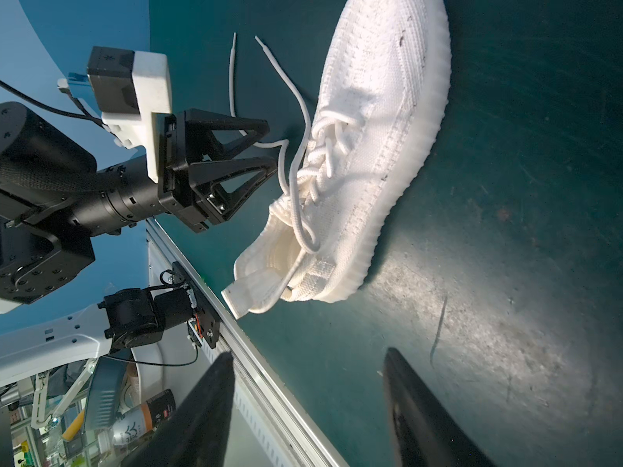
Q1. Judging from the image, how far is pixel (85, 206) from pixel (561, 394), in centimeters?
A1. about 37 centimeters

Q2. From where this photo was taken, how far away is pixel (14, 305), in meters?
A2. about 0.25 meters

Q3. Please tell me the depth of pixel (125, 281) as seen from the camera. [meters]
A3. about 0.74 meters

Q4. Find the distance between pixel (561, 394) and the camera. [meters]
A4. about 0.16 meters

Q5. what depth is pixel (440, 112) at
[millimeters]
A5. about 164 millimeters

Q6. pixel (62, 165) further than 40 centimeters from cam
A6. no

